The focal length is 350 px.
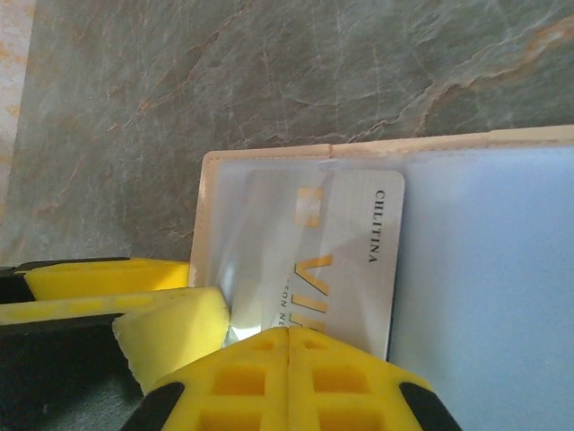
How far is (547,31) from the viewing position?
77 mm

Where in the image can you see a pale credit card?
(358, 259)

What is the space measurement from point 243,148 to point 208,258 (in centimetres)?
4.5

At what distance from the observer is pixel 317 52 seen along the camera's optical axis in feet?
0.392

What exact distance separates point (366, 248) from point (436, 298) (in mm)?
20

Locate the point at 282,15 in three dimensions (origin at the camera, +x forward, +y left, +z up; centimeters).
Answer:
(13.3, 0.3, 7.5)

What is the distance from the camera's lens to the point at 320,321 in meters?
0.095

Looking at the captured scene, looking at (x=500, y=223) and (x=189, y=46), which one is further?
(x=189, y=46)

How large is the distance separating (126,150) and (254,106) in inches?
4.46

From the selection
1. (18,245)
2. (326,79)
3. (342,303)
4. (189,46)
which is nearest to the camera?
(342,303)

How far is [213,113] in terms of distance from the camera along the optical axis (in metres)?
0.156

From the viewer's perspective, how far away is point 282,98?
12.9 cm

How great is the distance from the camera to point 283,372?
6.8 centimetres

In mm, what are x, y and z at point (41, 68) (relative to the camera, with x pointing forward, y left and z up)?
(374, 268, 155)

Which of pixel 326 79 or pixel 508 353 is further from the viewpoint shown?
pixel 326 79

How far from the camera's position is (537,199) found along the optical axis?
7.0 centimetres

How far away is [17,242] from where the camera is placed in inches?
14.23

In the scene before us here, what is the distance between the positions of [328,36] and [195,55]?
0.271 ft
